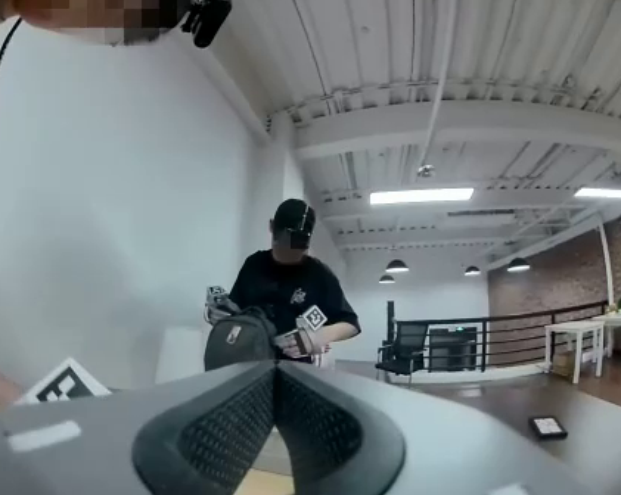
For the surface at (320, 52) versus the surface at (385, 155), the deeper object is the surface at (385, 155).
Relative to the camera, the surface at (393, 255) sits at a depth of 5.49 metres.
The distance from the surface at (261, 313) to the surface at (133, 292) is 0.51 metres.
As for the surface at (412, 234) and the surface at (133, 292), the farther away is the surface at (412, 234).
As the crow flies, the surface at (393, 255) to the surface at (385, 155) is 3.30 metres.
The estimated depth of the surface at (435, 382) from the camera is 2.96 metres.
